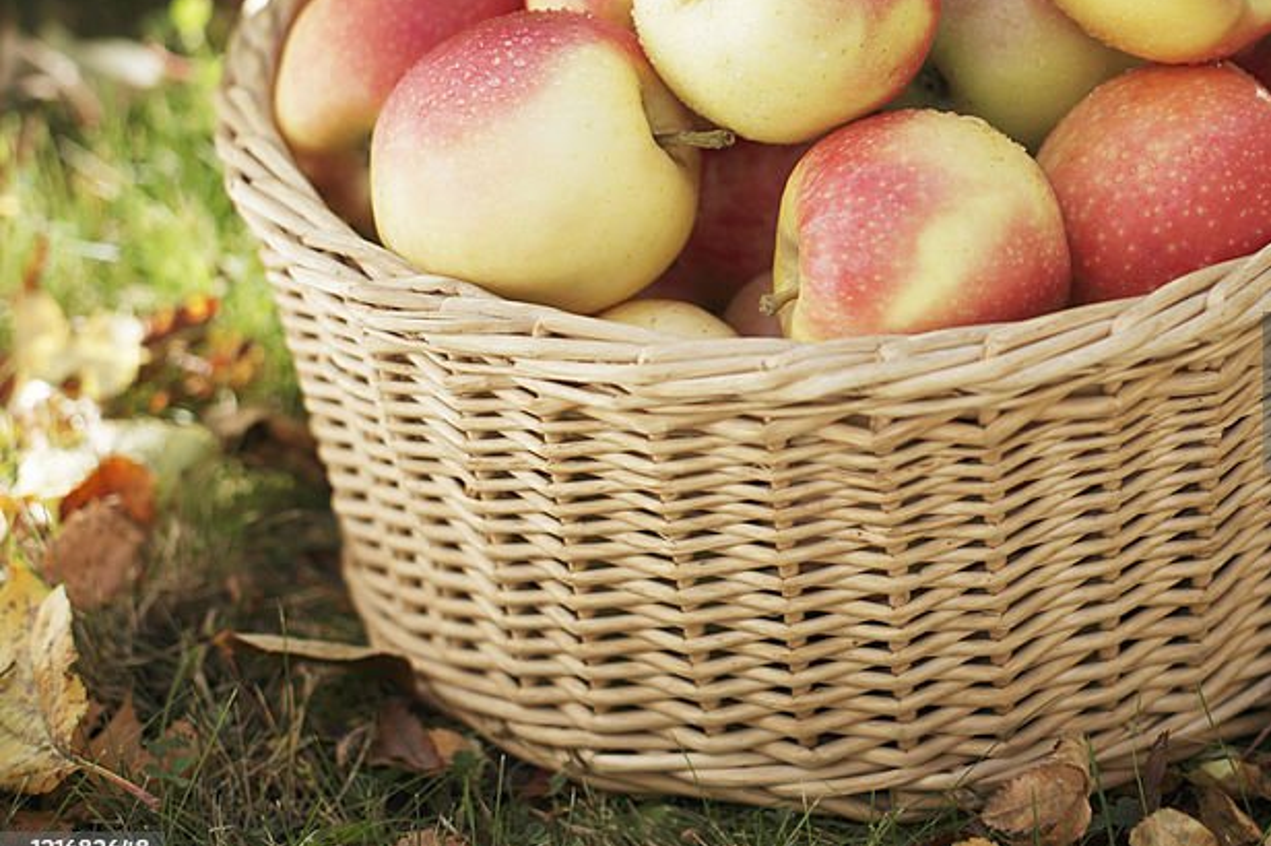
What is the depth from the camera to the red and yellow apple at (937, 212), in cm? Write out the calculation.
Edges: (777, 225), (1064, 226)
Physical size across the view ≈ 6.6 cm
Size in pixels = √((1064 - 777)² + (226 - 225)²) = 287 px
Focal length ≈ 5660 px
Depth = focal length × physical size / size in pixels = 5660 × 6.6 / 287 = 130.2 cm
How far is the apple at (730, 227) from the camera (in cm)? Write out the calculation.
Edges: (761, 144), (705, 307)
Physical size across the view ≈ 4.1 cm
Size in pixels = √((761 - 705)² + (307 - 144)²) = 172 px
Depth = focal length × physical size / size in pixels = 5660 × 4.1 / 172 = 134.9 cm
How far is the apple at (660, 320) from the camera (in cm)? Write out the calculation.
Edges: (601, 313), (738, 337)
Physical size across the view ≈ 3.3 cm
Size in pixels = √((738 - 601)² + (337 - 313)²) = 139 px
Depth = focal length × physical size / size in pixels = 5660 × 3.3 / 139 = 134.4 cm
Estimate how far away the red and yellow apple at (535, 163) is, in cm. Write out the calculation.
Edges: (368, 169), (696, 169)
Physical size across the view ≈ 7.6 cm
Size in pixels = 696 - 368 = 328 px
Depth = focal length × physical size / size in pixels = 5660 × 7.6 / 328 = 131.1 cm
